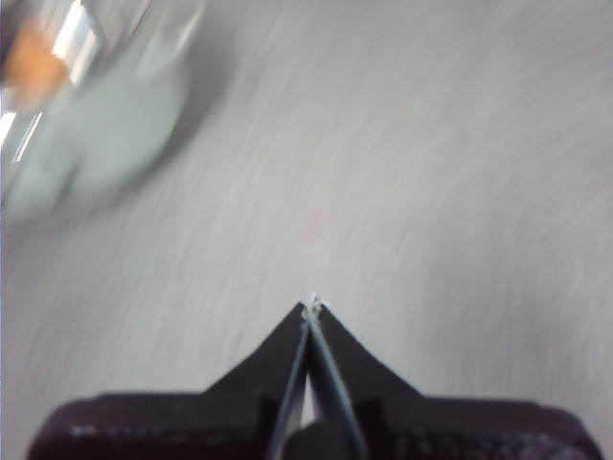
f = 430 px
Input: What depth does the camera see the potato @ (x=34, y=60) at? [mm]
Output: From the viewpoint of this photo, the potato @ (x=34, y=60) is 381 mm away.
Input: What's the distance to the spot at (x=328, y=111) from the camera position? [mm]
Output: The spot at (x=328, y=111) appears at a camera distance of 502 mm.
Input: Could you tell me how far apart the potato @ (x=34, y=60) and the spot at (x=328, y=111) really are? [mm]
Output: The straight-line distance between the potato @ (x=34, y=60) and the spot at (x=328, y=111) is 289 mm.
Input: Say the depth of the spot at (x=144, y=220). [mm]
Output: The camera sees the spot at (x=144, y=220) at a depth of 424 mm.
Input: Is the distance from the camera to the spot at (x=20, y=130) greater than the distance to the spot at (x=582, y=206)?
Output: No
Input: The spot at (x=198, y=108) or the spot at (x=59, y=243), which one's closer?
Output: Looking at the spot at (x=59, y=243) and the spot at (x=198, y=108), the camera sits closer to the spot at (x=59, y=243).
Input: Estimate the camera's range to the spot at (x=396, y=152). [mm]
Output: The camera depth at the spot at (x=396, y=152) is 474 mm.
